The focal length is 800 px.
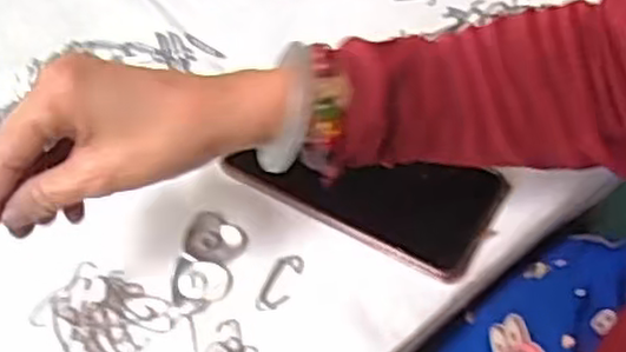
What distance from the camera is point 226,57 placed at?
0.560 m

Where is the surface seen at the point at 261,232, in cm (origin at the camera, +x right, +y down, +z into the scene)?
(-3.2, 3.5, 49.4)

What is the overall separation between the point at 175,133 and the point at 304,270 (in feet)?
0.516

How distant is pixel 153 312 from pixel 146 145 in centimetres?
15.8

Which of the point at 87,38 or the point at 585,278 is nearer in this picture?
the point at 585,278

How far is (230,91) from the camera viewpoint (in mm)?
360

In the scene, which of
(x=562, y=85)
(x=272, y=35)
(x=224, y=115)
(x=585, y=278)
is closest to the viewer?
(x=224, y=115)

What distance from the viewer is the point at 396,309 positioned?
45.9cm

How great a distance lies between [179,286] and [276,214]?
0.073 metres

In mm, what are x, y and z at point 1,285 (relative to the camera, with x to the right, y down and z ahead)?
(-186, 66, 486)

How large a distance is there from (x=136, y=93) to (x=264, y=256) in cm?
16.5

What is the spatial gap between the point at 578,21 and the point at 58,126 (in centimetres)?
25.1

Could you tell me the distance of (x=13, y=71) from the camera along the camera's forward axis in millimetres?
568

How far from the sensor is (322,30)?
22.56 inches

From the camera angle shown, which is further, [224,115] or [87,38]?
[87,38]

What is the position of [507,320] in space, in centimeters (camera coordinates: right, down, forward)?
(12.2, 9.1, 50.1)

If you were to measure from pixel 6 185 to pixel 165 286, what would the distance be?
0.475ft

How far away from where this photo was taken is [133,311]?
47.4cm

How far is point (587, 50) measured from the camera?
1.254ft

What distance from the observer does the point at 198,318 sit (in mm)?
469

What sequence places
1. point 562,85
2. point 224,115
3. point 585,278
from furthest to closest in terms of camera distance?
point 585,278 > point 562,85 > point 224,115

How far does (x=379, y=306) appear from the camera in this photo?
1.507ft

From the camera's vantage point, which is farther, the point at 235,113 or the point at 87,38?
the point at 87,38
